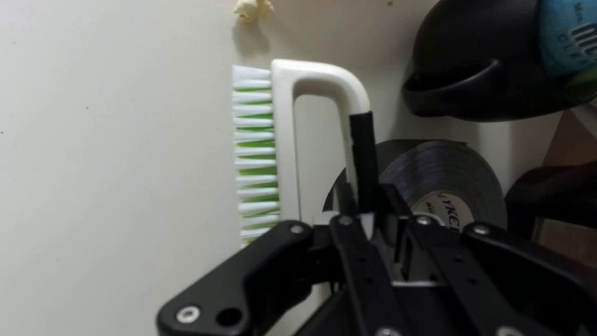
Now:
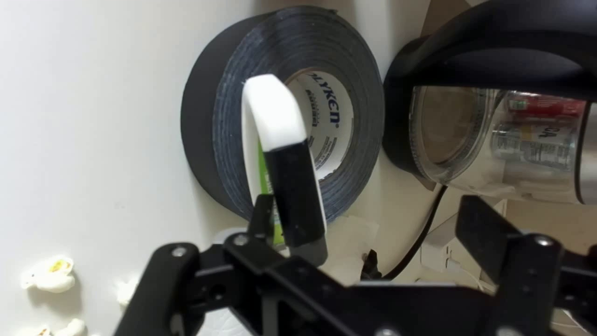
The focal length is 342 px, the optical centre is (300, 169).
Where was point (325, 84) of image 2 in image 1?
[449, 202]
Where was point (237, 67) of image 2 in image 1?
hidden
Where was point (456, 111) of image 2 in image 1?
[583, 246]
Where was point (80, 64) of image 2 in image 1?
hidden
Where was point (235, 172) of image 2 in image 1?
hidden
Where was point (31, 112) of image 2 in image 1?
[221, 198]
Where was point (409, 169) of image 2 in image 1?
hidden
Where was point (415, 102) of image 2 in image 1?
[537, 232]
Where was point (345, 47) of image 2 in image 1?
[472, 175]
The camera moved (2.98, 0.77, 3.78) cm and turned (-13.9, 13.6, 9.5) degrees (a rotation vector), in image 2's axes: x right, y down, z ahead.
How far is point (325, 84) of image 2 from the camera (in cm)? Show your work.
In image 1: (449, 202)
Lens distortion: small
With the camera's turn undone = (449, 202) rotated by (13.9, -13.6, -9.5) degrees = (358, 102)
Shift in x = 358 - 325 = 33 px
Pixels from centre = 358 - 300 = 58 px
Depth = (focal length * move right - pixels from centre * move ahead) / shift = (342 * 2.98 - 58 * 3.78) / 33 = (1019.16 - 219.24) / 33 = 799.92 / 33 = 24.2 cm
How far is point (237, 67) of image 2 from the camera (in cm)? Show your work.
In image 1: hidden, so can't triangulate
Estimated depth ≈ 19.1 cm
